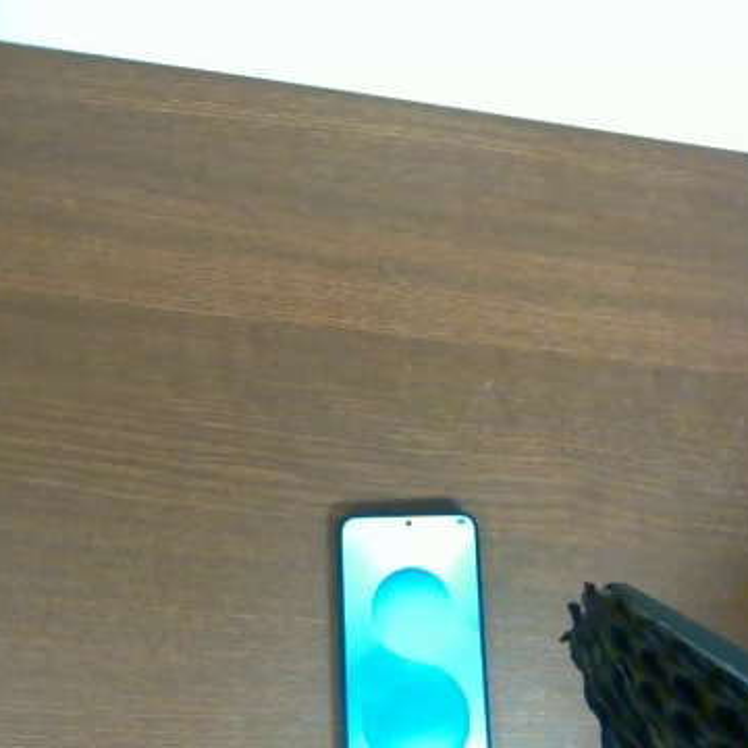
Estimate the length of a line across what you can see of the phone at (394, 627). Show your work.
Actual span ≈ 7.8 cm
Endpoints: (338, 629), (483, 624)
Apparent span = √((483 - 338)² + (629 - 624)²) = 145 px
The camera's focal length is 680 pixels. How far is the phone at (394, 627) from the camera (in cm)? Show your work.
Depth = focal length · actual span / apparent span = 680 · 7.8 / 145 = 36.6 cm
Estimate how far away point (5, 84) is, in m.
0.39
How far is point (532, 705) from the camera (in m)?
0.36
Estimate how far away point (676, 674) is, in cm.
7.6
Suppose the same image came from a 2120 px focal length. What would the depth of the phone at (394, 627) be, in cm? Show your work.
Depth = focal length · actual span / apparent span = 2120 · 7.8 / 145 = 114.0 cm
